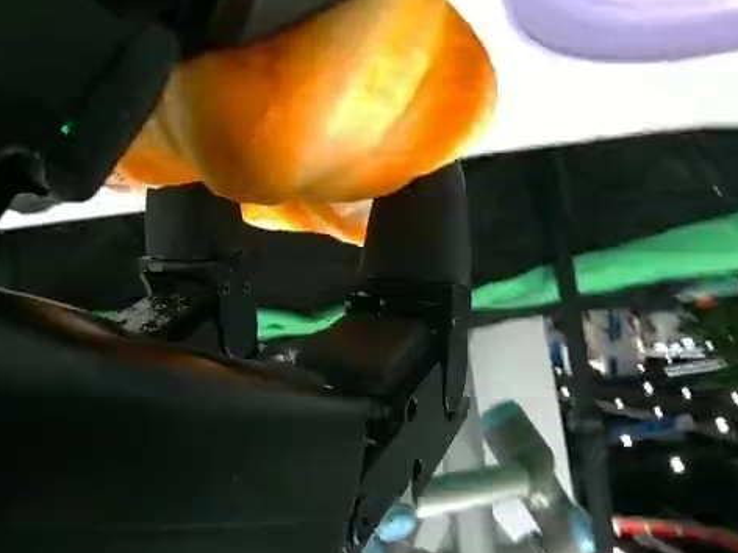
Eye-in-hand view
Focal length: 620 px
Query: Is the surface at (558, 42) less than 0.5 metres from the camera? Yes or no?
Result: yes
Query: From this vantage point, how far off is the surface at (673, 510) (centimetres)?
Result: 481.5 centimetres
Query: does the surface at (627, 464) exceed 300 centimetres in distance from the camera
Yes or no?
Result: yes
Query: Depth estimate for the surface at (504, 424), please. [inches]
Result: 50.2 inches
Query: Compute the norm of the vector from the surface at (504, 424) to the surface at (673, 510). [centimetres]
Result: 438.4 centimetres
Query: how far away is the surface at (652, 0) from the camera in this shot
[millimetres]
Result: 228 millimetres
